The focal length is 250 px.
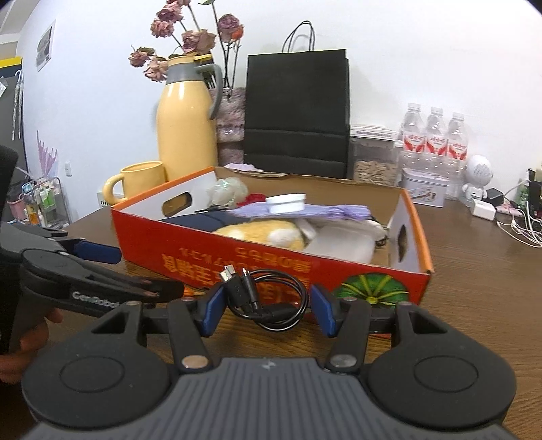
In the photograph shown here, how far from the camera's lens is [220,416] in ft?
0.124

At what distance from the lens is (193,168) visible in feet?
1.704

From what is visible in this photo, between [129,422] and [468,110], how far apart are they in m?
0.762

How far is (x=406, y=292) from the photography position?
154mm

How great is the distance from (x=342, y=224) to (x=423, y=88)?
517mm

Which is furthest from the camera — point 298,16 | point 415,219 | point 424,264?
point 298,16

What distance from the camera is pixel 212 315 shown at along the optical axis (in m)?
0.097

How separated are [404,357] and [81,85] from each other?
1.560 m

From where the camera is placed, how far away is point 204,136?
0.508m

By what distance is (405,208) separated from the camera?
279mm

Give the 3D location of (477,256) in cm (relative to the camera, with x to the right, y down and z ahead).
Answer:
(31.2, 4.5, 28.5)

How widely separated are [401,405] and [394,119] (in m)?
0.668

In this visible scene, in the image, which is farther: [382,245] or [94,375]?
[382,245]

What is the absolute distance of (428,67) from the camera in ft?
1.483

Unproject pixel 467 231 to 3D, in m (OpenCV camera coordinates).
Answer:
(0.366, 0.009, 0.364)

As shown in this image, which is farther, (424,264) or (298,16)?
(298,16)

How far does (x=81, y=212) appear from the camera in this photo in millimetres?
1289
